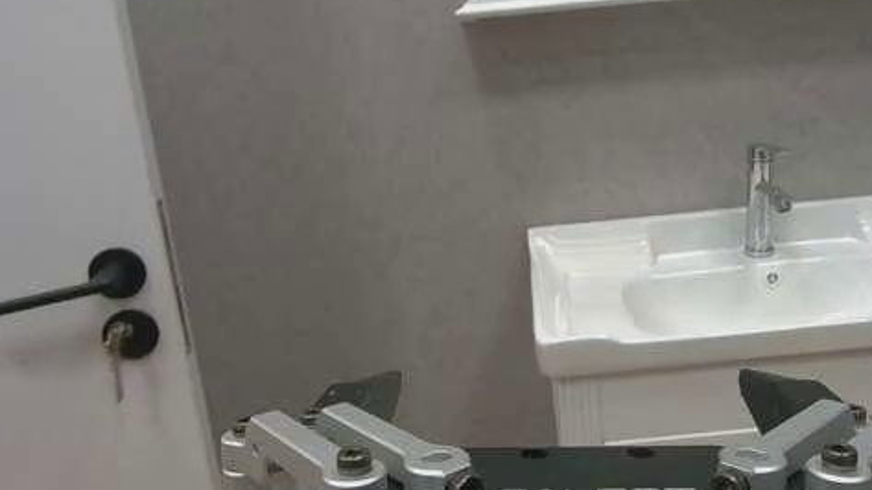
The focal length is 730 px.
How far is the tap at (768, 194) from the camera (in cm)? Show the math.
Physical span ≈ 18.9 cm
Opposite edges: (766, 255), (771, 147)
Apparent span = √((771 - 766)² + (255 - 147)²) = 108 px
Depth = focal length × physical span / apparent span = 730 × 18.9 / 108 = 127.7 cm
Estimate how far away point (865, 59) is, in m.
1.263
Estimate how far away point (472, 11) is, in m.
1.100
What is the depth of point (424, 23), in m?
1.230
